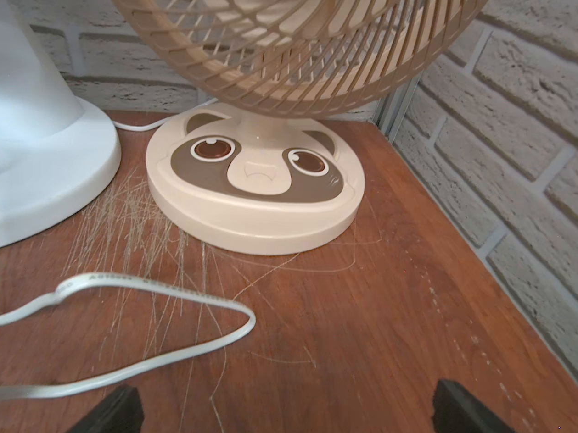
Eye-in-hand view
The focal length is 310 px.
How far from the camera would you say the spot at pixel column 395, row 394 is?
Roughly 7.2 inches from the viewpoint.
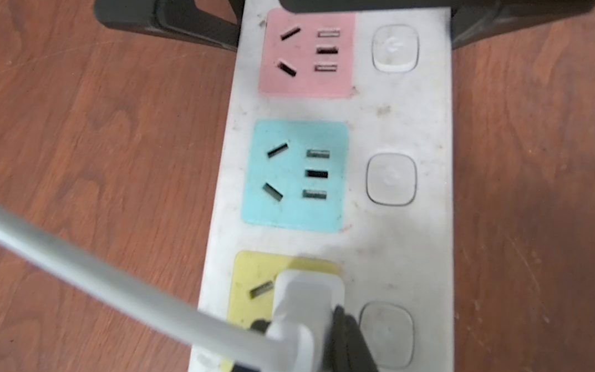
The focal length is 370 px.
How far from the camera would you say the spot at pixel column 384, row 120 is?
Roughly 4.6 inches from the viewpoint.
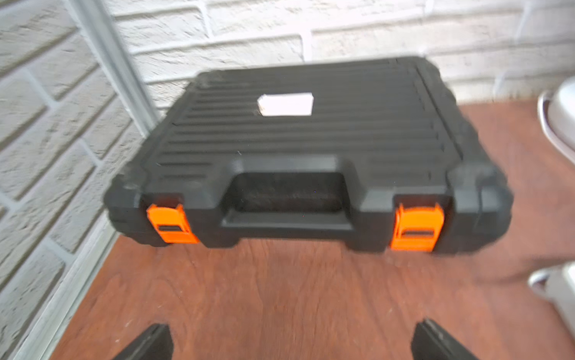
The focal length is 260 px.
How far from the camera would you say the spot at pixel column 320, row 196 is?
Roughly 9.4 inches from the viewpoint.
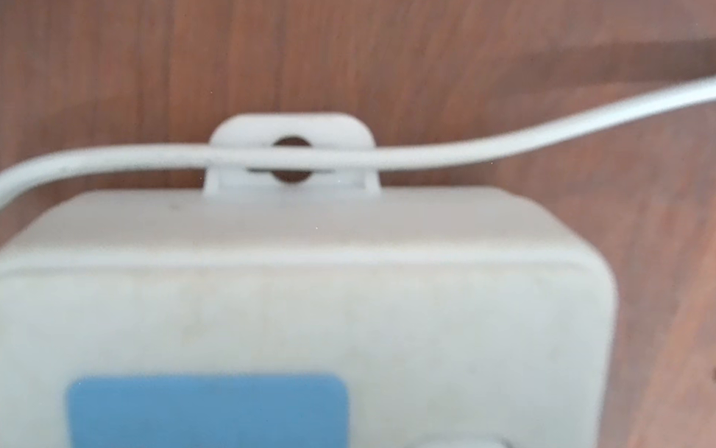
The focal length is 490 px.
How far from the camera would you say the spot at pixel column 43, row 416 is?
Roughly 2.4 inches from the viewpoint.
